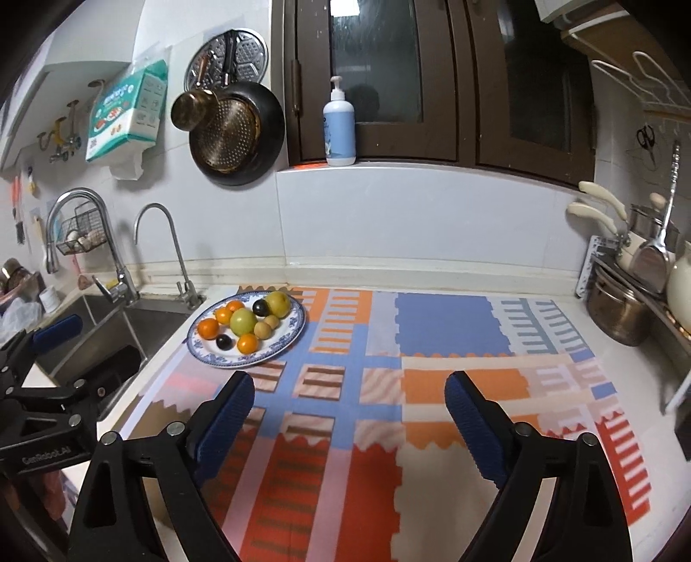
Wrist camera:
Find the distance between the blue-and-white plate at (286,342) and the yellow-green fruit at (277,303).
A. 4.3 cm B. 8.0 cm
B. 8.0 cm

What's the straight distance from the green fruit at (244,320) over to the spot at (142,400)?
A. 46.3 cm B. 21.5 cm
B. 21.5 cm

What's the camera depth reading for the yellow-green fruit at (277,303)?
A. 73.0 cm B. 43.9 cm
B. 43.9 cm

between the green fruit at (244,320) and the spot at (358,205) which is further from camera
A. the green fruit at (244,320) B. the spot at (358,205)
B. the spot at (358,205)

Estimate depth: the spot at (568,313).
A. 65.2 cm B. 98.9 cm C. 42.9 cm
C. 42.9 cm

For this image, determine the depth of the blue-and-white plate at (286,342).
A. 24.3 cm B. 39.0 cm
B. 39.0 cm

